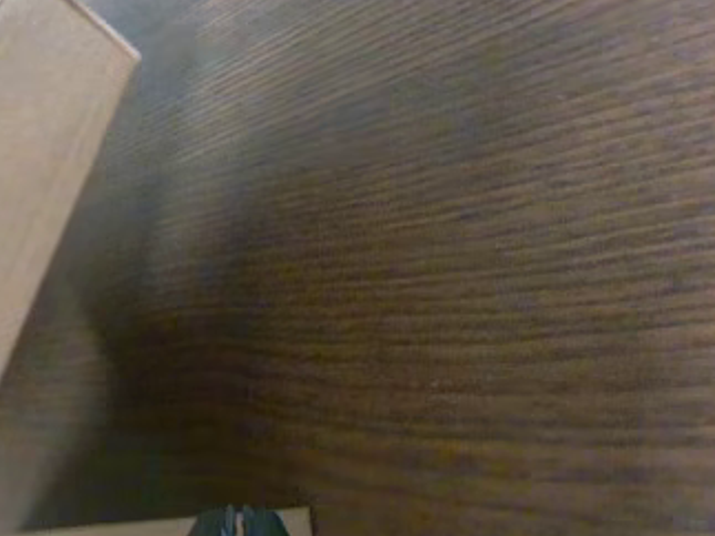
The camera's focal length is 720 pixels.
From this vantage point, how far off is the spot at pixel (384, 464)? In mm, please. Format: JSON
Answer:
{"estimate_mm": 177}
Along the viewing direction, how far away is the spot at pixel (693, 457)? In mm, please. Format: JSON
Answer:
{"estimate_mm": 137}
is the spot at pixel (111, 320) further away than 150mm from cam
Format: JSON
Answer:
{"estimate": true}
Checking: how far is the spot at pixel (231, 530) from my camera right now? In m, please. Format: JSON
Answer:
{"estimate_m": 0.085}
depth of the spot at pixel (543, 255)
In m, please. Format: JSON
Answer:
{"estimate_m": 0.160}
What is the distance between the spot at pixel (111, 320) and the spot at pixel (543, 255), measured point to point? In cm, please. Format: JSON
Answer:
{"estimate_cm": 16.9}
